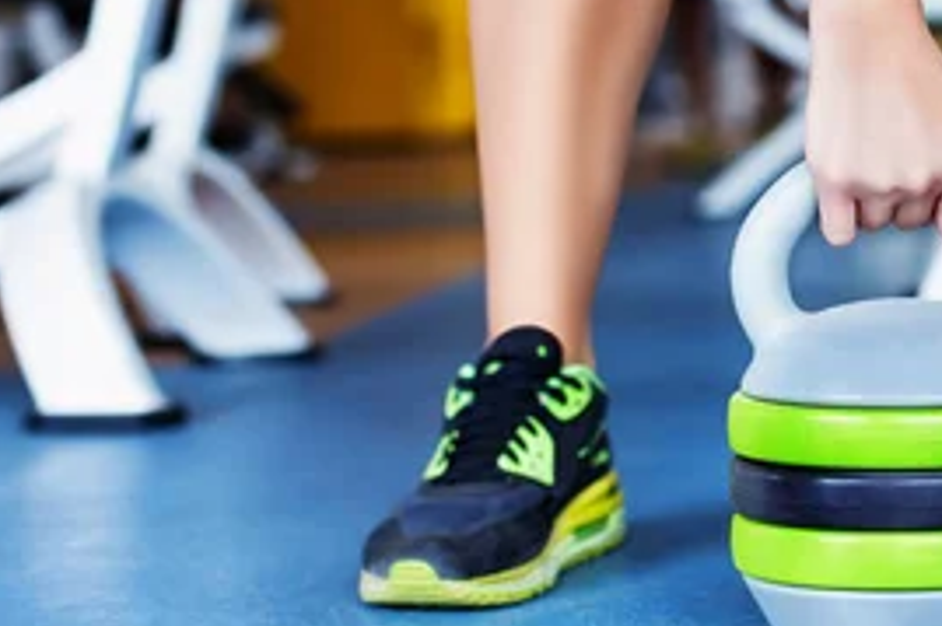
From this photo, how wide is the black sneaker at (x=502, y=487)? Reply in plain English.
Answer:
Roughly 0.11 meters.
